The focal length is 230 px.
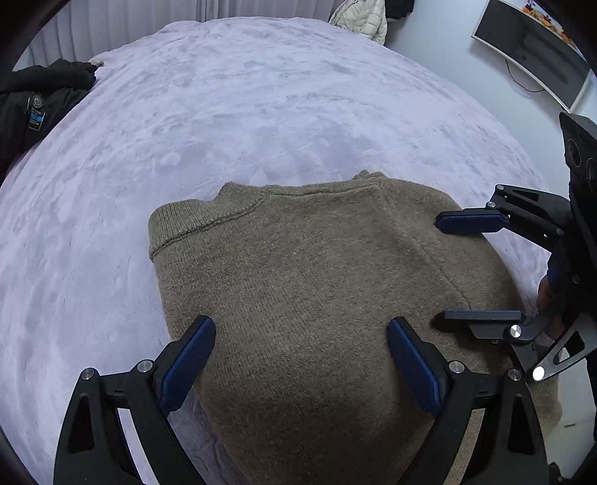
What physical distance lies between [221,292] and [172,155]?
0.16 m

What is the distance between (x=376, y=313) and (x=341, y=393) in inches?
1.75

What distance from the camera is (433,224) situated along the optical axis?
0.15 m

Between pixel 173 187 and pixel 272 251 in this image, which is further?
pixel 173 187

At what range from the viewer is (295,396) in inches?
3.51

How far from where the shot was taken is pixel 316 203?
0.472ft

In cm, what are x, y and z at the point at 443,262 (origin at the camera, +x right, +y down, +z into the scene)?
(9.2, 0.5, 12.8)

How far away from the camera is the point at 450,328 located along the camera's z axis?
10.3cm

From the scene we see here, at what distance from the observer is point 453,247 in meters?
0.14

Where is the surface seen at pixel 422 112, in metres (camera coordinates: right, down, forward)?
(0.209, -0.242, 0.298)

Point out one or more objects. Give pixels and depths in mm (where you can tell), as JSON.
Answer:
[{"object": "wall-mounted screen", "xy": [537, 56]}, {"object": "lilac fleece blanket", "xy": [224, 112], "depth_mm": 220}, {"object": "folded brown sweater", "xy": [317, 283], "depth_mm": 118}]

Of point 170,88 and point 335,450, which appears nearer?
point 335,450

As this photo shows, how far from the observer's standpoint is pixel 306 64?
310mm

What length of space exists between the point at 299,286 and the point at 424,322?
0.07 m

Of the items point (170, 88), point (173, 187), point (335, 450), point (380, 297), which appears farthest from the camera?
point (170, 88)

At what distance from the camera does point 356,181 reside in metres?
0.15

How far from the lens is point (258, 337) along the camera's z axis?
10.1cm

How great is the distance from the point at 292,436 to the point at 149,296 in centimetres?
11.5
